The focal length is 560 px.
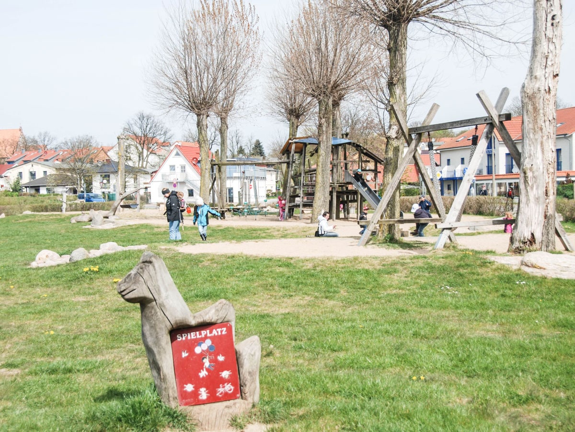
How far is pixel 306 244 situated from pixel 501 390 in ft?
32.1

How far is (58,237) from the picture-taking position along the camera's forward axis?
2022 cm

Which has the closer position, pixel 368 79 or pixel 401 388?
pixel 401 388

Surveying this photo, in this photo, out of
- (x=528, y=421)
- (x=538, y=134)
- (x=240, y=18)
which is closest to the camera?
(x=528, y=421)

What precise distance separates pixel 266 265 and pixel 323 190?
499 inches

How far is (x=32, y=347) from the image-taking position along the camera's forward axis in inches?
256

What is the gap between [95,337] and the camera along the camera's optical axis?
6.88 m

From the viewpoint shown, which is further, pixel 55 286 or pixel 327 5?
pixel 327 5

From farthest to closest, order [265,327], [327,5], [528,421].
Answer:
1. [327,5]
2. [265,327]
3. [528,421]

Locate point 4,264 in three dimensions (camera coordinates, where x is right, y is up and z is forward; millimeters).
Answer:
(-6577, -1130, 12914)

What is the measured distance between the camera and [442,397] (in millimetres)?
4188

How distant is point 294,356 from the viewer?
221 inches

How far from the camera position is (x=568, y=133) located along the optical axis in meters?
46.3

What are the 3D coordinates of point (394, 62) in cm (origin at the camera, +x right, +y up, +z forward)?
(260, 373, 1352)

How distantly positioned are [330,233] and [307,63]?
29.1 ft

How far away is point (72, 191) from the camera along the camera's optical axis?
7794 cm

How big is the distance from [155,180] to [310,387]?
216 ft

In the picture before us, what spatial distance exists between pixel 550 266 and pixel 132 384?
701 cm

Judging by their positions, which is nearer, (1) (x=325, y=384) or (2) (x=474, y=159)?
(1) (x=325, y=384)

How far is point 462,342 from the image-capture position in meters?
5.72

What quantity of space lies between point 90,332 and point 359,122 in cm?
4462

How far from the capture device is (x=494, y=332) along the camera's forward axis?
6.18 m

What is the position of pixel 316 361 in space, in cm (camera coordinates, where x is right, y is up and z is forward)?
(29, -142, 545)
